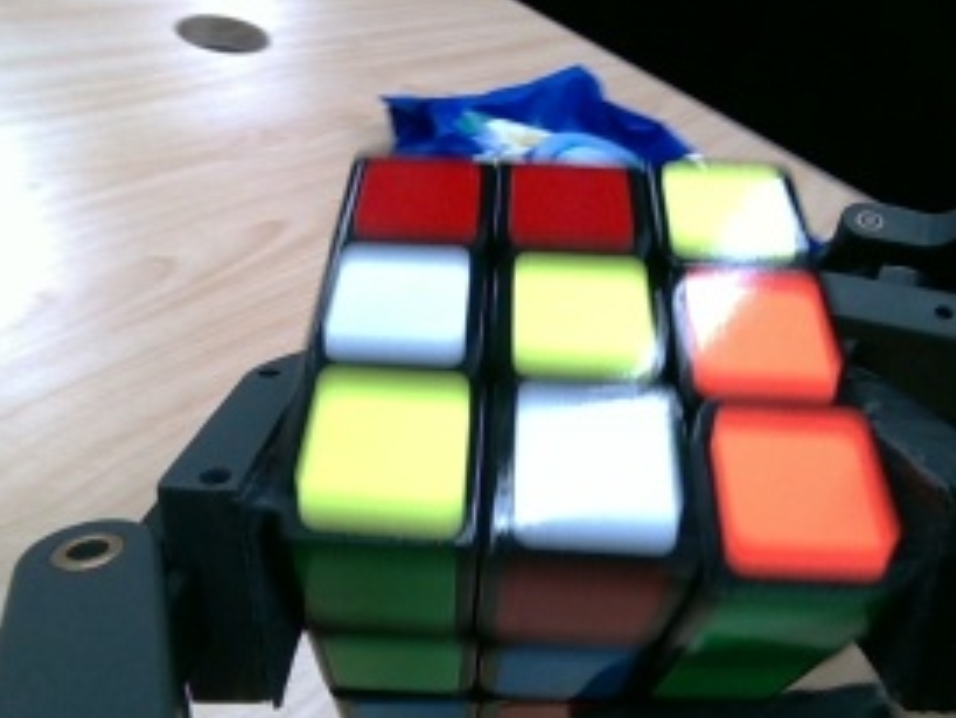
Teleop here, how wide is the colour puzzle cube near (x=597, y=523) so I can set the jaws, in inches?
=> about 2.2 in
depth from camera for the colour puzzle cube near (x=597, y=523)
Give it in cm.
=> about 6.5 cm
